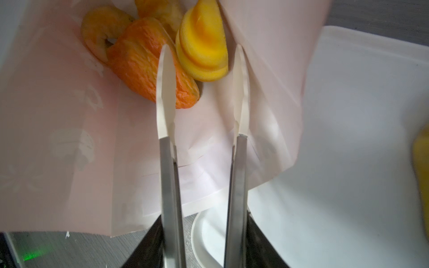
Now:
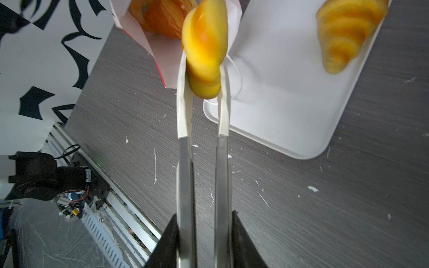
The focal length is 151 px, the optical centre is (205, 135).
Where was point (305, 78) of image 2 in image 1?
[379, 246]
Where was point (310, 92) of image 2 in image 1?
out of view
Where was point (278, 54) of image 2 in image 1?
[328, 175]
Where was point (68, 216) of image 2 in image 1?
out of view
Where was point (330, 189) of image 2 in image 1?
out of view
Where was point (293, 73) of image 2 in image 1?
[354, 226]
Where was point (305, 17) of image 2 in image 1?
[383, 117]
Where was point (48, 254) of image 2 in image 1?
out of view
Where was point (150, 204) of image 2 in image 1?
out of view
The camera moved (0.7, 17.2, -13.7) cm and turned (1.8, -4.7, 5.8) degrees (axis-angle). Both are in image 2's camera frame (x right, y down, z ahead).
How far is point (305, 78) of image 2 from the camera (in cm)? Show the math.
Same point in image 1: (379, 246)
Lens distortion: small, but non-square pixels can throw off triangulation
Estimated depth ≈ 25.7 cm
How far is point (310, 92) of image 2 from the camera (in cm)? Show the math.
Same point in image 1: out of view, so can't triangulate
Estimated depth ≈ 24.9 cm
